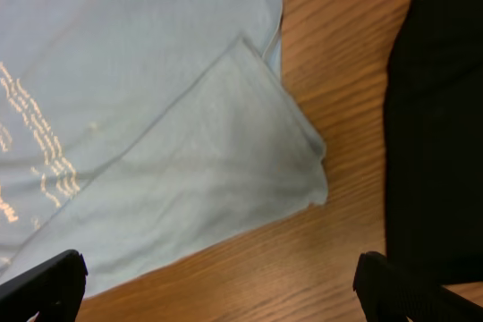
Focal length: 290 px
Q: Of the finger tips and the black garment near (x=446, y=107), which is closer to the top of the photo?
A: The black garment near (x=446, y=107)
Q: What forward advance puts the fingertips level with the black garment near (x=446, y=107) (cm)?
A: 14.7 centimeters
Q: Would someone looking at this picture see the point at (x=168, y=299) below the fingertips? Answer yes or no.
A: Yes
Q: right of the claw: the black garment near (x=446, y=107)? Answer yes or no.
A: Yes
